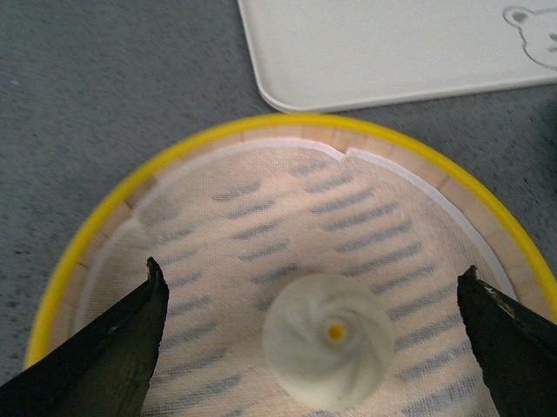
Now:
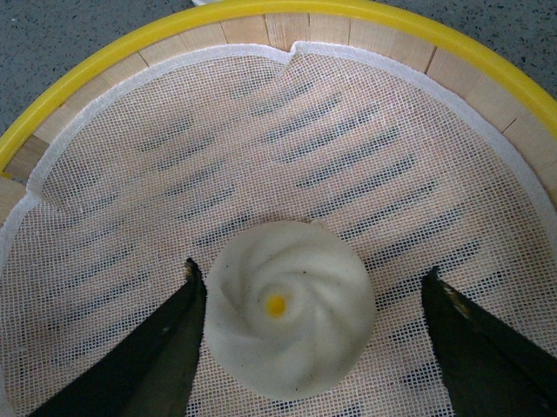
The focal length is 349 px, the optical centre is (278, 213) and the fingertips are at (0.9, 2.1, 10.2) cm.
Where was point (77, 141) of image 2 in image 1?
[174, 184]
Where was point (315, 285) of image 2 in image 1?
[361, 321]
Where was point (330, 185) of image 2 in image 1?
[360, 254]
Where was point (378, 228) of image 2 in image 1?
[393, 291]
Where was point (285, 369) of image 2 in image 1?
[334, 383]
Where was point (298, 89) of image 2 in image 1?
[343, 179]
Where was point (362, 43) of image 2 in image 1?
[397, 160]
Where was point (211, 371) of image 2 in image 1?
[258, 384]
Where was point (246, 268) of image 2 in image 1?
[312, 302]
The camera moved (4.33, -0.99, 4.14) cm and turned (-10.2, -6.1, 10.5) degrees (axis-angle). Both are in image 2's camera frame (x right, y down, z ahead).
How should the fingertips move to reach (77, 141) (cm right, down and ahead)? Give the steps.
Match in image 1: (174, 184)
Lens distortion: small
Without the rotation = (174, 184) rotated by (10.2, 6.1, -10.5) degrees = (202, 138)
Parallax in x = 202 - 77 = 125 px
Pixels from centre = 202 - 278 = -76 px
Depth = (focal length × move right - pixels from centre × move ahead) / parallax = (349 × 4.33 - (-76) × 4.14) / 125 = (1511.17 - (-314.64)) / 125 = 1825.81 / 125 = 14.6 cm
Right of the camera = (x - centre x) × depth / focal length = (77 - 278) × 14.6 / 349 = -8.4 cm
Down from the camera = (y - centre y) × depth / focal length = (141 - 213) × 14.6 / 349 = -3.0 cm
From the fingertips = (right, down, depth) - fingertips = (-8.4, -3.0, 14.6) - (0.9, 2.1, 10.2) = (-9.3, -5.1, 4.4) cm
Between the fingers? no
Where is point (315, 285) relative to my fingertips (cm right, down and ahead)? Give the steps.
Match in image 1: (361, 321)
Lens distortion: small
Without the rotation = (361, 321) rotated by (10.2, 6.1, -10.5) degrees = (411, 239)
Parallax in x = 411 - 315 = 96 px
Pixels from centre = 411 - 278 = 133 px
Depth = (focal length × move right - pixels from centre × move ahead) / parallax = (349 × 4.33 - 133 × 4.14) / 96 = (1511.17 - 550.62) / 96 = 960.55 / 96 = 10.0 cm
Right of the camera = (x - centre x) × depth / focal length = (315 - 278) × 10.0 / 349 = 1.1 cm
Down from the camera = (y - centre y) × depth / focal length = (285 - 213) × 10.0 / 349 = 2.1 cm
From the fingertips = (right, down, depth) - fingertips = (1.1, 2.1, 10.0) - (0.9, 2.1, 10.2) = (0.2, 0.0, -0.2) cm
Between the fingers? yes
